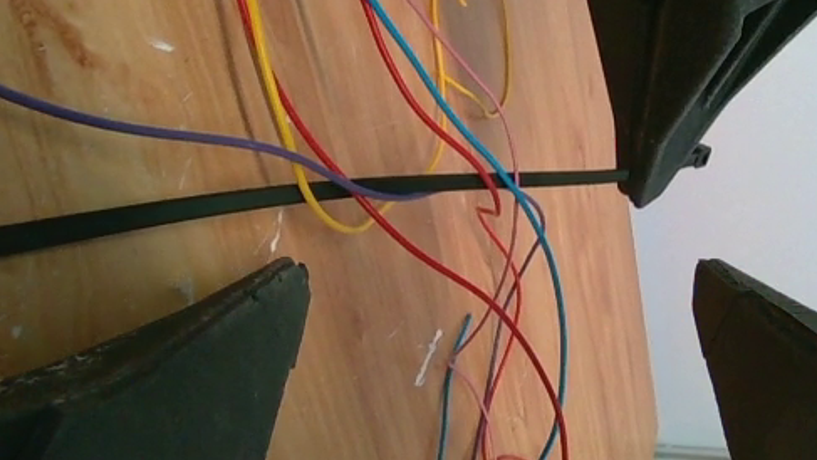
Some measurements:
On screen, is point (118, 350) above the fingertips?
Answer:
no
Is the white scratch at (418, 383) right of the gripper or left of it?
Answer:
left
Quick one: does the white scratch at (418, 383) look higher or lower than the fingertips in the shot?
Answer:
lower
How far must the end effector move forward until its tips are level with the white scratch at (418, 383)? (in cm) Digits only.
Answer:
1.2
